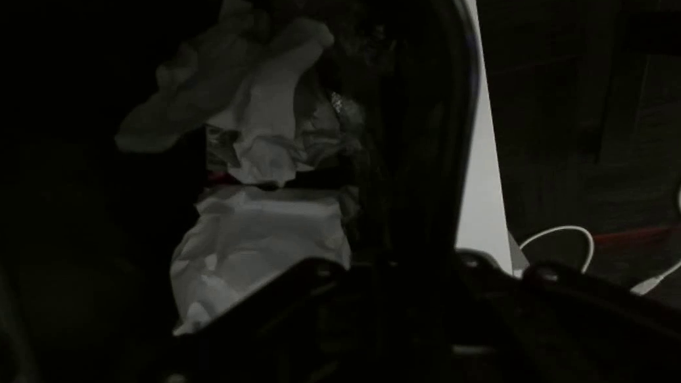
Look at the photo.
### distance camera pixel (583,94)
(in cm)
Approximately 118.9 cm.

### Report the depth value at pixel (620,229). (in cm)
130.8 cm or so.

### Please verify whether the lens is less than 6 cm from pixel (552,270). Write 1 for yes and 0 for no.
0

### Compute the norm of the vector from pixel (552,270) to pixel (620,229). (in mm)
Somewhere around 1369 mm.

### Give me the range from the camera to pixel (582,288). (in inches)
Its depth is about 4.6 in.

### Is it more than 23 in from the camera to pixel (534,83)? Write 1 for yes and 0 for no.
1

